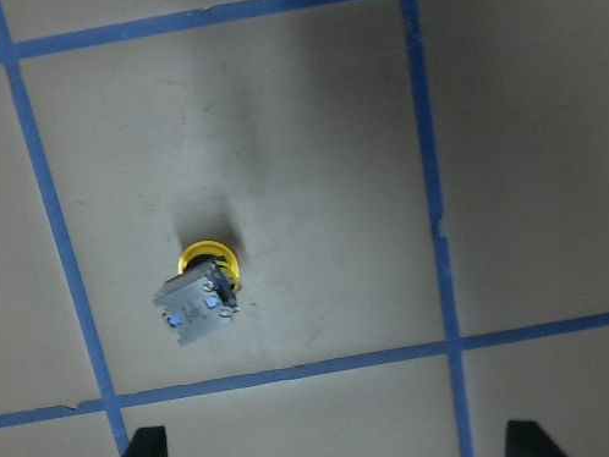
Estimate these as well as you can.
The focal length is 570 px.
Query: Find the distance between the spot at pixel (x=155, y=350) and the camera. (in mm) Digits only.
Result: 386
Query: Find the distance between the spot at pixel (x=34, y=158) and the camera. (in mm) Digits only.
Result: 351
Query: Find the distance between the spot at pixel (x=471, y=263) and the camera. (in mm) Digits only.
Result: 384
